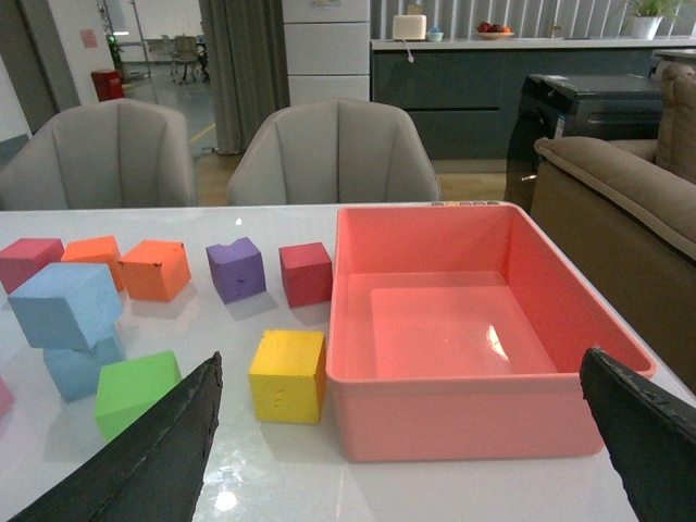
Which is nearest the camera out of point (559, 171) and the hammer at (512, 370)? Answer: No hammer visible
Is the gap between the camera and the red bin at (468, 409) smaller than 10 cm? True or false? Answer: False
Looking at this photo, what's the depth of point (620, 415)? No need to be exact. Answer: Approx. 9 cm
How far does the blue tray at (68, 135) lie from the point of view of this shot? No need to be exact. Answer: Not in frame
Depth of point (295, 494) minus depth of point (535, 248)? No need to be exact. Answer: Approx. -17 cm
